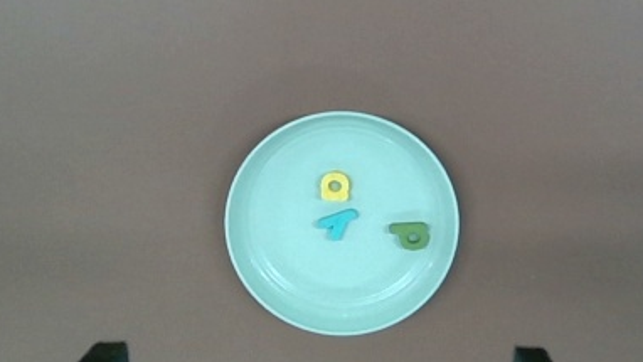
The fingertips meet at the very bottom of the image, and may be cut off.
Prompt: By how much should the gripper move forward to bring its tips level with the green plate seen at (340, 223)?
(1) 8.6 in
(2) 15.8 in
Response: (2) 15.8 in

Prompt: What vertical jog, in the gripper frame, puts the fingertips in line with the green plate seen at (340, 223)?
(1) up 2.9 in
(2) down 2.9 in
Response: (2) down 2.9 in

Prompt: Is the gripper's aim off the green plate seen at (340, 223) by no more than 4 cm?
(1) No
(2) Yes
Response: (1) No

